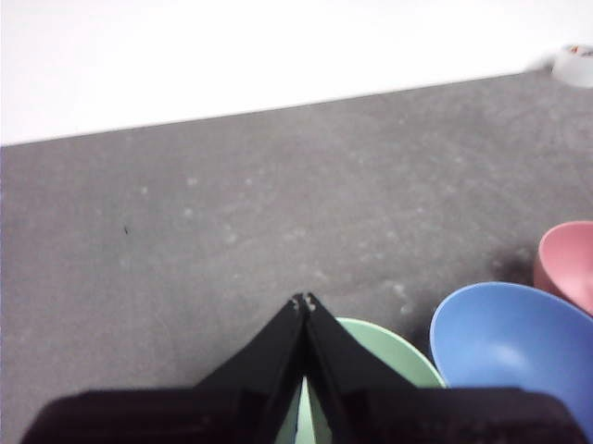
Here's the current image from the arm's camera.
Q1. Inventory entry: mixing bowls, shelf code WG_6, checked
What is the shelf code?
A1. The shelf code is WG_6.

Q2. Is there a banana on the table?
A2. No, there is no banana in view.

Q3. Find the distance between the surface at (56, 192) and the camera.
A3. 59.0 cm

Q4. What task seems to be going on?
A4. Handling or sorting colored bowls

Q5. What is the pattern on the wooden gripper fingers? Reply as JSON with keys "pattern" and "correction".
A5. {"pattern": null, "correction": "The gripper fingers look plain black, not wooden."}

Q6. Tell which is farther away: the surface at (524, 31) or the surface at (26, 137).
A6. the surface at (524, 31)

